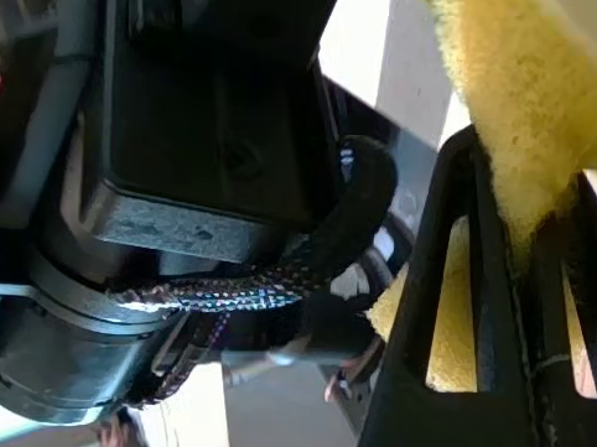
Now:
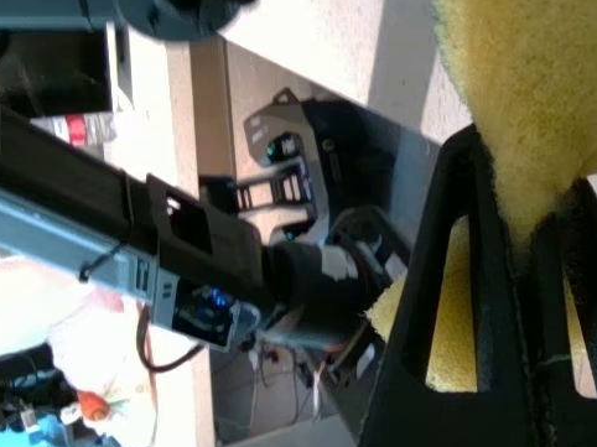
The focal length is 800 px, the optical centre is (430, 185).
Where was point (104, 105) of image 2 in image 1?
hidden
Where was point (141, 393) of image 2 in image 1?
hidden
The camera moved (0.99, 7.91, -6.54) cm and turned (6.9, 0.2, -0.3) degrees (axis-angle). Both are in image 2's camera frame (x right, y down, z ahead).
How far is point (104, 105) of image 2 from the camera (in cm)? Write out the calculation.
In image 1: hidden, so can't triangulate
Depth ≈ 143.2 cm
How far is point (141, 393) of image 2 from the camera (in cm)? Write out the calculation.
In image 1: hidden, so can't triangulate
Depth ≈ 172.1 cm
